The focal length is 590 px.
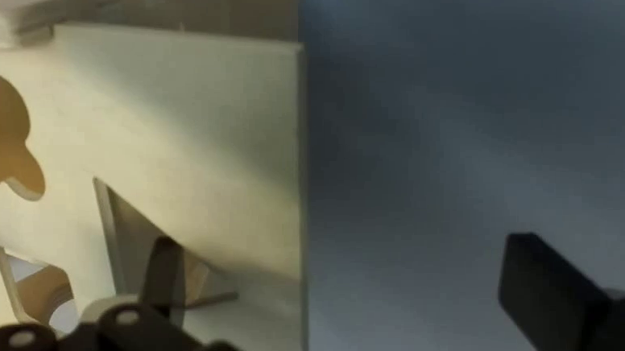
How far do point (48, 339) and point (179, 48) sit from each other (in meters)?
0.064

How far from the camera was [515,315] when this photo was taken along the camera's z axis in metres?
0.161

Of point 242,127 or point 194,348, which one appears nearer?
point 194,348

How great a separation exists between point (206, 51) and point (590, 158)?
29.3cm

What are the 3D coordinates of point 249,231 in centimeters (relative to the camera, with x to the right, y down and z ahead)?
(-1.5, 1.3, 14.1)

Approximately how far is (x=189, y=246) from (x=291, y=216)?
32 mm

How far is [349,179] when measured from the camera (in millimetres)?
424

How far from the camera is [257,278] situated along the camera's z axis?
0.148 metres

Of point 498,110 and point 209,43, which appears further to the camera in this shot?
point 498,110

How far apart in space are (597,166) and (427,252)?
0.117 m

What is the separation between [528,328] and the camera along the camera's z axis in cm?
15.4

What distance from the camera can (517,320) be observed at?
0.527 ft

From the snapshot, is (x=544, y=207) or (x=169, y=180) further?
(x=544, y=207)

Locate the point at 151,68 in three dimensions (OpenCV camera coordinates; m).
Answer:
(-0.036, -0.024, 0.128)

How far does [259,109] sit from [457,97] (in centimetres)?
27.1

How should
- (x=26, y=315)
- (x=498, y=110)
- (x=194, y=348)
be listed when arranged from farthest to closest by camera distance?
1. (x=498, y=110)
2. (x=26, y=315)
3. (x=194, y=348)

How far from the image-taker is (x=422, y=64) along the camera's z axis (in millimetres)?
376

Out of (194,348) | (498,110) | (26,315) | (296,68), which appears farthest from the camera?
(498,110)

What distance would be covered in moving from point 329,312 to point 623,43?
0.265 metres

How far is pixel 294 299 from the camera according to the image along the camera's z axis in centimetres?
14.7

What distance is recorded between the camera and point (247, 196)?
0.446 ft

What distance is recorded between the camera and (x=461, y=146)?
38.5cm

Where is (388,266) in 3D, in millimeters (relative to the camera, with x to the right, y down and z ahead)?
(53, 65, 431)
